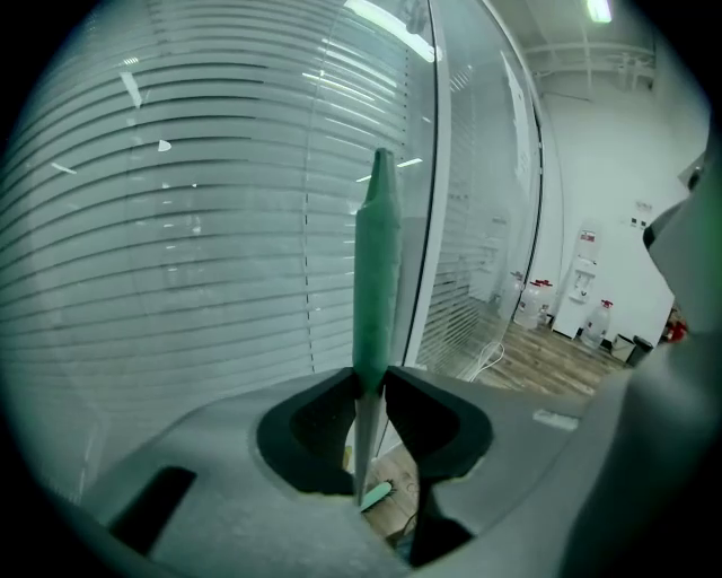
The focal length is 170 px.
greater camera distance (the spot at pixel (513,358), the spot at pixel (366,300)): the spot at pixel (513,358)
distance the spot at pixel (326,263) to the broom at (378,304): 5 inches
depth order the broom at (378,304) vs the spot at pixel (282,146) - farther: the spot at pixel (282,146)
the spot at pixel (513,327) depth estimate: 57 inches
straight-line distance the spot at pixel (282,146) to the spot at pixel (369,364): 8 inches
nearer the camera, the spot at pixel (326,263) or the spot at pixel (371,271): the spot at pixel (371,271)
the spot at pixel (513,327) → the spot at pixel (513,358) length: 24 inches
